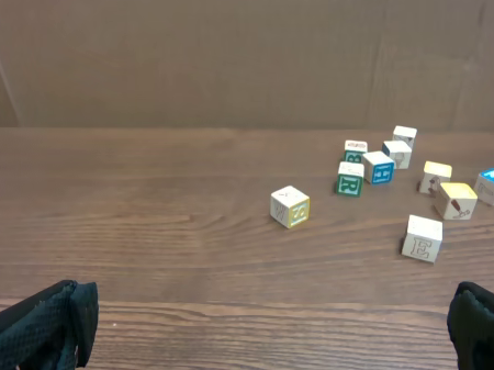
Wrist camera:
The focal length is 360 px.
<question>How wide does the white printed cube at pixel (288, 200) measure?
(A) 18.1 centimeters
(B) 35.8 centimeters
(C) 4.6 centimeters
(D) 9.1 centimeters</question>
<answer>C</answer>
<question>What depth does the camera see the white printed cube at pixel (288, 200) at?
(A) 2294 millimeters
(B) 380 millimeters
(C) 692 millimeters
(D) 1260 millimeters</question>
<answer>B</answer>
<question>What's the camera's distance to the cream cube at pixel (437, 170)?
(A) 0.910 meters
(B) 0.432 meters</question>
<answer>B</answer>
